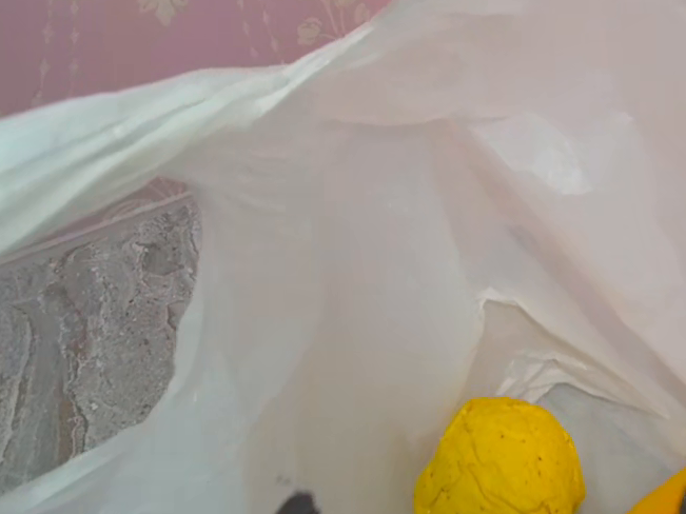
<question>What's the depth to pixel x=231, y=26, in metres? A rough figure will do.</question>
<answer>0.55 metres.</answer>
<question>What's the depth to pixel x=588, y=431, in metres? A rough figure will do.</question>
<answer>0.38 metres.</answer>
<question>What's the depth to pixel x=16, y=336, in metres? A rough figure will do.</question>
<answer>0.44 metres.</answer>
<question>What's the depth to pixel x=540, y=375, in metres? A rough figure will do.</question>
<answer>0.39 metres.</answer>
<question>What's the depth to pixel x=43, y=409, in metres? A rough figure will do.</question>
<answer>0.41 metres.</answer>
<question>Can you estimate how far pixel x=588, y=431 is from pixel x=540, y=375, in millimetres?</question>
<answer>37 millimetres.</answer>
